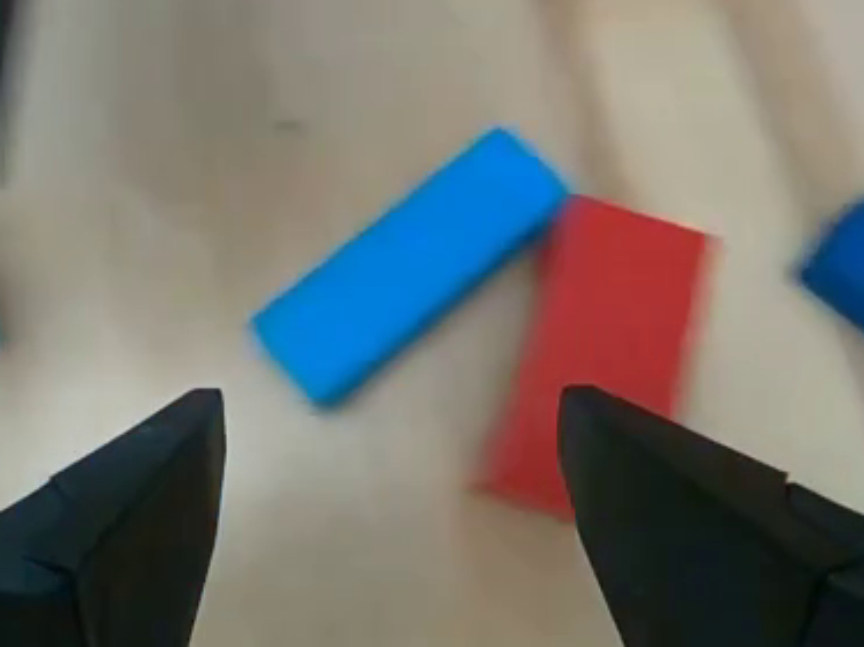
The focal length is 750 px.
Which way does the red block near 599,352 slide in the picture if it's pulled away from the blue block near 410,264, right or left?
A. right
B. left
A
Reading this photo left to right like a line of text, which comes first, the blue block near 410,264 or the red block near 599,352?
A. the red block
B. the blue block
B
